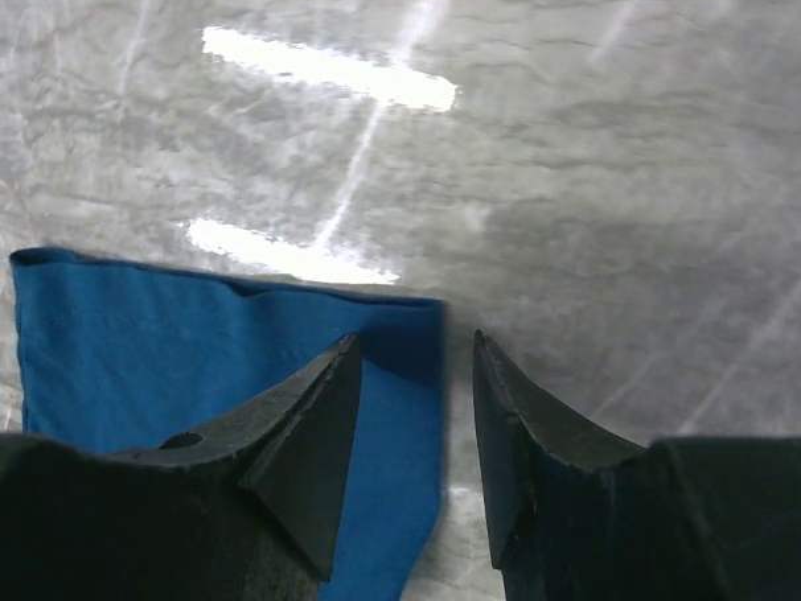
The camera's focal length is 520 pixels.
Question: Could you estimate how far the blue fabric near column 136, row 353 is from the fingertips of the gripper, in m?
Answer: My estimate: 0.109 m.

